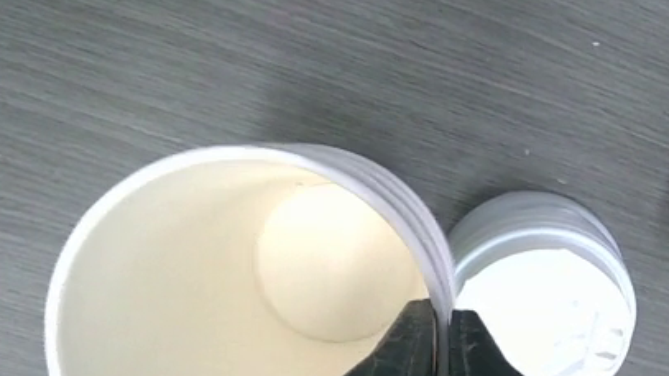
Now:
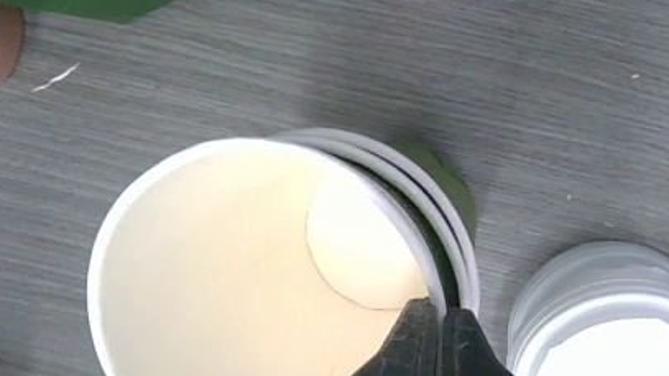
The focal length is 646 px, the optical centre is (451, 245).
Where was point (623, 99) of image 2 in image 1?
[584, 64]
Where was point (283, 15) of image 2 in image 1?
out of view
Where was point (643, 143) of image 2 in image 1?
[598, 107]
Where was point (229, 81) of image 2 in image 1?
[198, 2]
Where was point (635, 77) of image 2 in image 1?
[595, 45]
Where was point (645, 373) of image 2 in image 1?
[593, 315]
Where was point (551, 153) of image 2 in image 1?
[514, 108]
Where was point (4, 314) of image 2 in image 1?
out of view
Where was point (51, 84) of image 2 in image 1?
out of view
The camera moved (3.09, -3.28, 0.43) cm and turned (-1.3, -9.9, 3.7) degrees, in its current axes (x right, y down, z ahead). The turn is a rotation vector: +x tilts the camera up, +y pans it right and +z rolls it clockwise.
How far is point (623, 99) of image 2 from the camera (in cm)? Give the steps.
In image 1: (584, 64)
Lens distortion: small
Without the rotation = (584, 64) rotated by (1.3, 9.9, -3.7) degrees = (694, 26)
Shift in y = 26 − 99 = -73 px
Pixels from centre = 26 − 245 = -219 px
Depth = (focal length × move down − pixels from centre × move ahead) / shift = (646 × (-3.28) − (-219) × 0.43) / (-73) = (-2118.88 − (-94.17)) / (-73) = -2024.71 / (-73) = 27.7 cm
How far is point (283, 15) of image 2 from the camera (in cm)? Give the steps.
In image 1: out of view, so can't triangulate
Depth ≈ 27.5 cm
